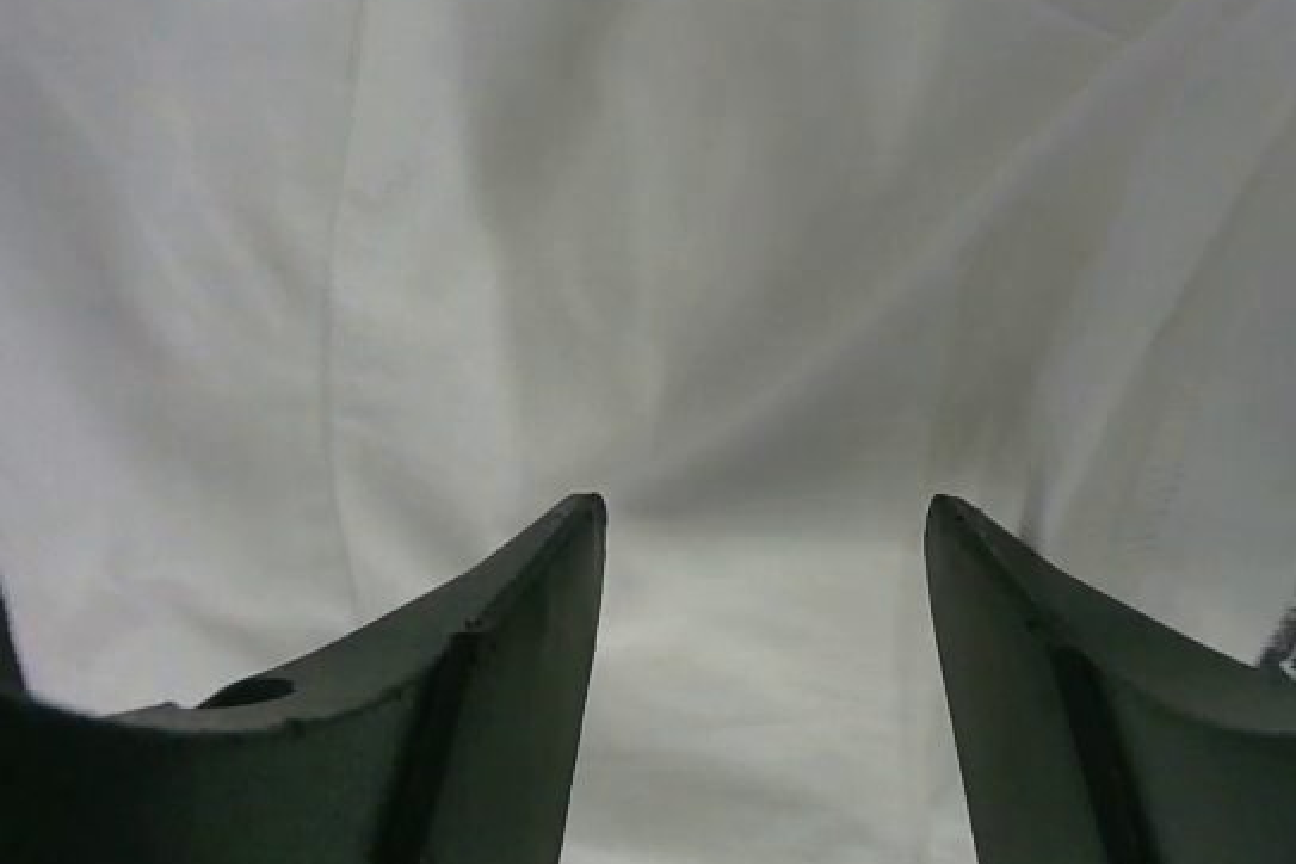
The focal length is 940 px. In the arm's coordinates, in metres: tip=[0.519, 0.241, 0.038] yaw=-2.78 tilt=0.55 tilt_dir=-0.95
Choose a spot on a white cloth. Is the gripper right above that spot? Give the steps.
White cloth: at (772, 180)
Spot straight below the gripper: (783, 456)
Error right in the picture: about -0.001 m
Error up in the picture: about 0.050 m
Picture right, in the arm's axes = (cos(yaw), sin(yaw)) = (cos(-2.78), sin(-2.78)) = (-0.935, -0.354)
Picture up, in the arm's axes = (-sin(yaw), cos(yaw)) = (0.354, -0.935)
Move = error right * picture right + error up * picture up = -0.001 * (-0.935, -0.354) + 0.050 * (0.354, -0.935) = (0.019, -0.046) m
New position = tip + move = (0.519, 0.241) + (0.019, -0.046) = (0.538, 0.195) m
Distance to move = sqrt(0.019^2 + (-0.046)^2) = 0.050 m
Lined up (within 0.02 m)? 0.050 >= 0.02, so no
